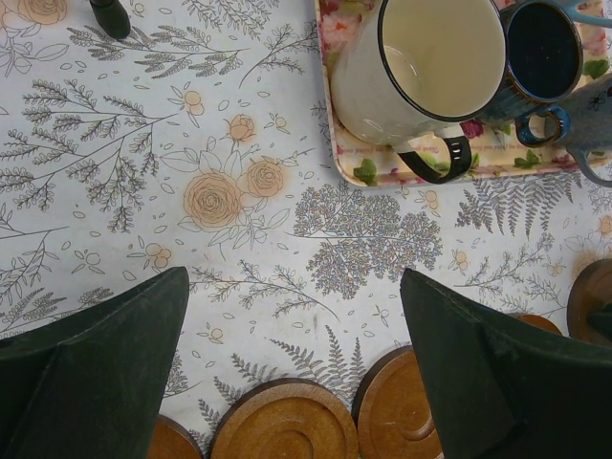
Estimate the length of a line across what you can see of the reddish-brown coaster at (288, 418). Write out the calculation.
Physical size ≈ 9.5 cm
Opposite edges: (222, 418), (351, 418)
Apparent size = 351 − 222 = 129 px
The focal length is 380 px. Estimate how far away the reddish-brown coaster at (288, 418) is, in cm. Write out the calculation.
Depth = focal length × physical size ÷ apparent size = 380 × 9.5 ÷ 129 = 28.0 cm
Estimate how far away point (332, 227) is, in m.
0.29
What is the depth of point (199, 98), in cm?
26.0
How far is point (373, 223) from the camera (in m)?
0.30
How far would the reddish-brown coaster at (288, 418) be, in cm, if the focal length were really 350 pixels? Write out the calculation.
Depth = focal length × physical size ÷ apparent size = 350 × 9.5 ÷ 129 = 25.8 cm
